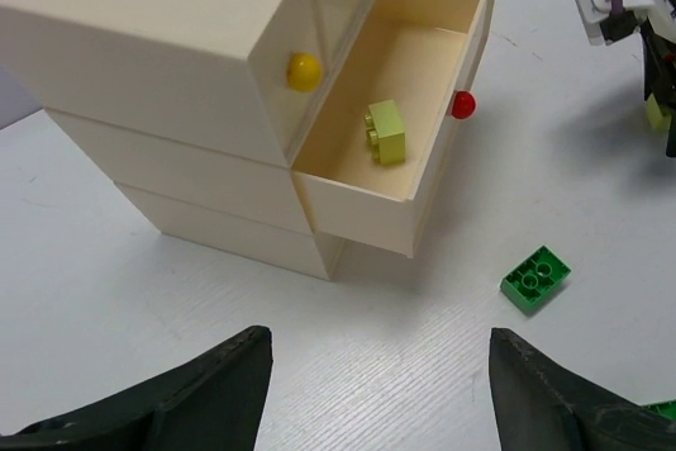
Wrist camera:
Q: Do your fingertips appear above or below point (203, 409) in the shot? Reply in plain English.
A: In the shot, the fingertips are above point (203, 409).
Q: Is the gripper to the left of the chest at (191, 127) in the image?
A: nope
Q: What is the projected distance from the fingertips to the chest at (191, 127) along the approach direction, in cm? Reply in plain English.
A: That'd be 15.7 centimetres.
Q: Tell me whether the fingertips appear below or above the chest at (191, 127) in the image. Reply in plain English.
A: The fingertips appear below the chest at (191, 127) in the image.
